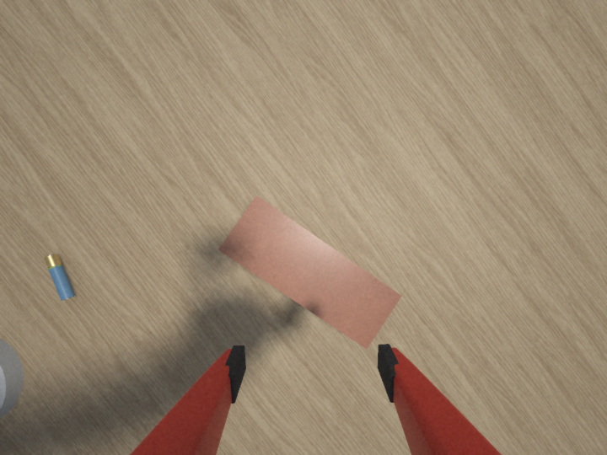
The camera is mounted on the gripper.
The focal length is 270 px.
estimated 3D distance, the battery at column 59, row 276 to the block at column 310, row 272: 237 millimeters
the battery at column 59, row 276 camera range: 253 millimeters
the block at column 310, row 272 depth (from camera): 232 millimeters
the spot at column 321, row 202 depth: 283 millimeters
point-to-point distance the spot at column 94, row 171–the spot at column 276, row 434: 322 millimeters
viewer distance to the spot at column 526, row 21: 303 millimeters
